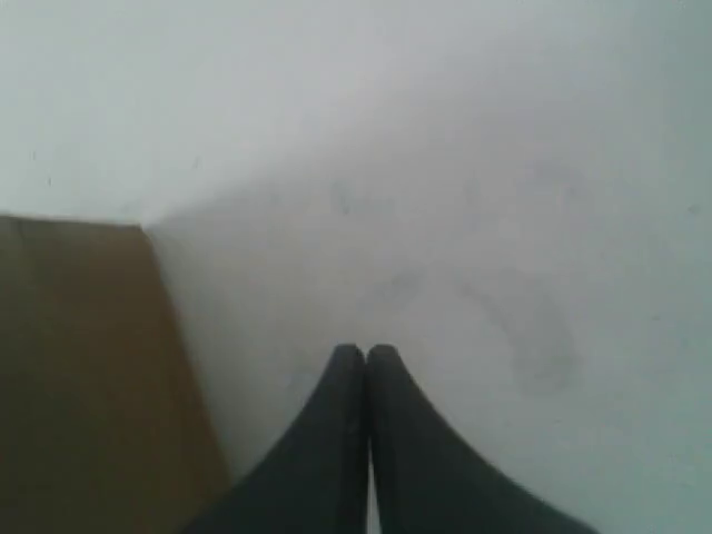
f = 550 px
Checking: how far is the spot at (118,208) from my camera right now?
0.323 meters
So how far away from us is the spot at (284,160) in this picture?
0.286 meters
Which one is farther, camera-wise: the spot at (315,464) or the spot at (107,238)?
the spot at (107,238)
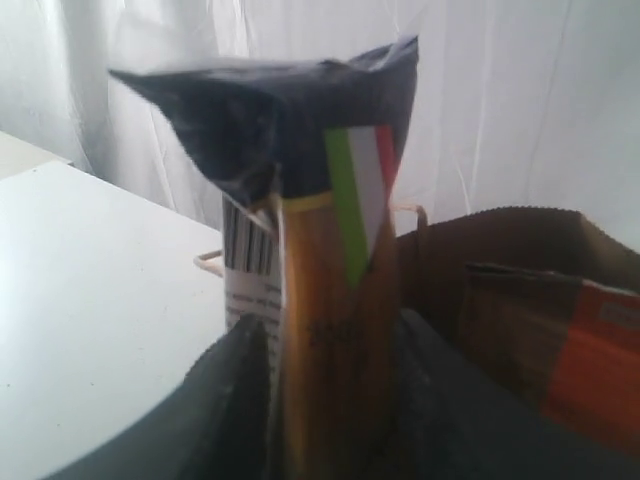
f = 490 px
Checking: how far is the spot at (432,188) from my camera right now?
0.563 meters
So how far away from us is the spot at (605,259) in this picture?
0.173 meters
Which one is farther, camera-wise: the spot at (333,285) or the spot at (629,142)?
the spot at (629,142)
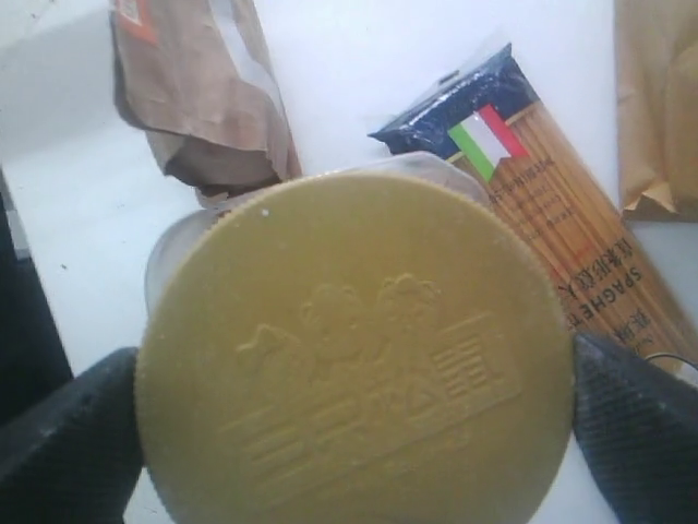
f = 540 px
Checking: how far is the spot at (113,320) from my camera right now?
0.333 meters
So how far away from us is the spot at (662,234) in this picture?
0.318 meters
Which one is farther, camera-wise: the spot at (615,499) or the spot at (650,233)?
the spot at (650,233)
